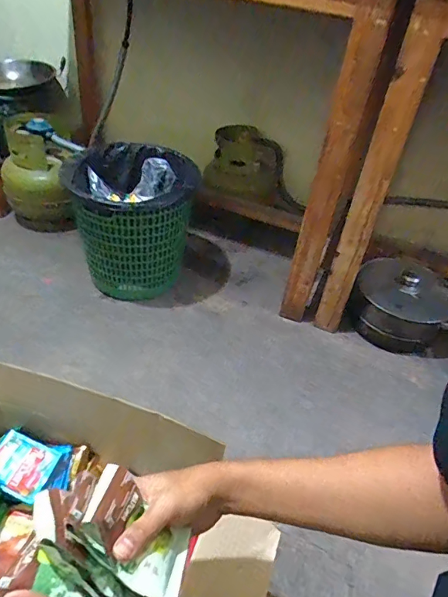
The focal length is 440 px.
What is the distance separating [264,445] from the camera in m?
0.921

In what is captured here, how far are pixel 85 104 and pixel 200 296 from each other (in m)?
1.091

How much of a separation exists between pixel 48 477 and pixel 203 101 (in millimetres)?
1342

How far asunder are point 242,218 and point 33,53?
1.078 metres

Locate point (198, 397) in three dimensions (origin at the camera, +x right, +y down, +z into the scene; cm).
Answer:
(-5.7, 22.1, 97.1)

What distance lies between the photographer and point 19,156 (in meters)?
1.279

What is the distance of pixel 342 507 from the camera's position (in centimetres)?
40.6

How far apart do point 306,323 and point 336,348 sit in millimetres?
103

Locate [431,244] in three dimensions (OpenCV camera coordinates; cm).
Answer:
(72.2, -18.9, 152.0)

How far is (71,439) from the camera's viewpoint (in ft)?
2.200

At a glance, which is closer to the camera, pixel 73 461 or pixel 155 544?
pixel 155 544

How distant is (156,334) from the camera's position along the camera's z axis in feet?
3.639

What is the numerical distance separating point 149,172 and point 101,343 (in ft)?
1.484

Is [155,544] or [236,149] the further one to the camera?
[236,149]

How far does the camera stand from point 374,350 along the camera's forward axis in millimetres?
1124

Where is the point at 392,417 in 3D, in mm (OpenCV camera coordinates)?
(382, 270, 993)

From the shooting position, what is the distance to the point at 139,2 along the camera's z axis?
130.8 centimetres

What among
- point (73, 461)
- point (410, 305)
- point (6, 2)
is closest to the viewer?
point (73, 461)

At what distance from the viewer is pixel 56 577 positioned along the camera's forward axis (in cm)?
34.6

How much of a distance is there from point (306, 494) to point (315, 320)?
2.577 ft

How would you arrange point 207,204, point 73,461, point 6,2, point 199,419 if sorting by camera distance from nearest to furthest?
point 73,461, point 199,419, point 207,204, point 6,2

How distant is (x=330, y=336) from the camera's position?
1.155 m
